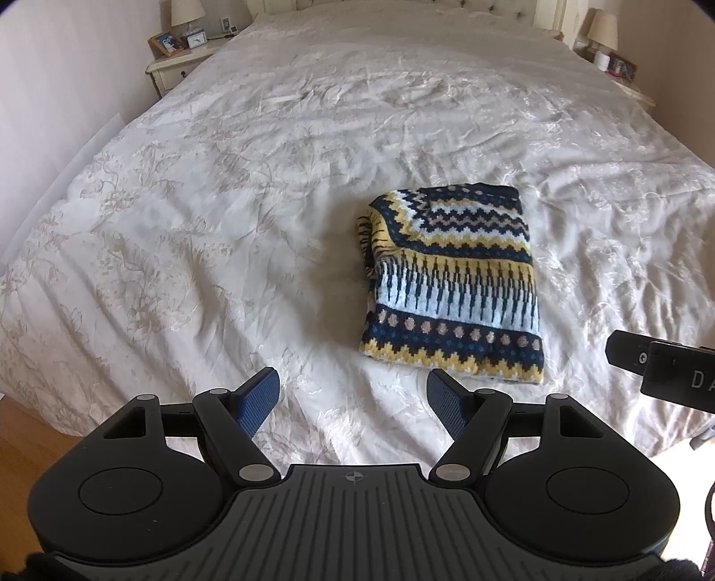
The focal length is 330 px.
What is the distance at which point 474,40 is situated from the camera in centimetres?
93.7

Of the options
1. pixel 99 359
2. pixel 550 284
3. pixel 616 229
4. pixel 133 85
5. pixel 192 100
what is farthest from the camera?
pixel 133 85

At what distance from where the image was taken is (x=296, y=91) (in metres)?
0.66

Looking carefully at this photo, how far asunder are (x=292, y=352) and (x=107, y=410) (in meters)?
0.24

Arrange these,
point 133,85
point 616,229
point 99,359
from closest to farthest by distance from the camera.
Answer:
point 99,359 → point 616,229 → point 133,85

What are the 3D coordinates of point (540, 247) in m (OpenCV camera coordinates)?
(0.258, -0.068, 0.402)

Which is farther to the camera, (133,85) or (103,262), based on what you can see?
(133,85)

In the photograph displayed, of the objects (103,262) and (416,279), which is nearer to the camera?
(416,279)

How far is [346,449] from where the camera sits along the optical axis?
29.7 centimetres

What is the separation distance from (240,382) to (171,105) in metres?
0.74

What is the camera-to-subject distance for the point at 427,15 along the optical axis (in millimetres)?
1031

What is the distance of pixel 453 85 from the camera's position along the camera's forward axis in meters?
0.68

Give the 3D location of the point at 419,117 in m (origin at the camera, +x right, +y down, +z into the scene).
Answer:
(0.132, -0.353, 0.580)

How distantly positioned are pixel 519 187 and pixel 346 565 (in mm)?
556

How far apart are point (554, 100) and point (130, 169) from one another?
1.07 metres

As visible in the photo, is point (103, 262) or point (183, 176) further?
point (183, 176)

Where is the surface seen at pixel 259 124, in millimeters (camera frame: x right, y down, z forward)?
(-182, -337, 571)

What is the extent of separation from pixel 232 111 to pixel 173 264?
43.5 cm

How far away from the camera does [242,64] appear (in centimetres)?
80.3

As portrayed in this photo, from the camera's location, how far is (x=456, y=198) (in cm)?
40.8

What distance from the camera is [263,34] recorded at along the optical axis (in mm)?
1013

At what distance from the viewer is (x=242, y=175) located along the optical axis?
0.48m
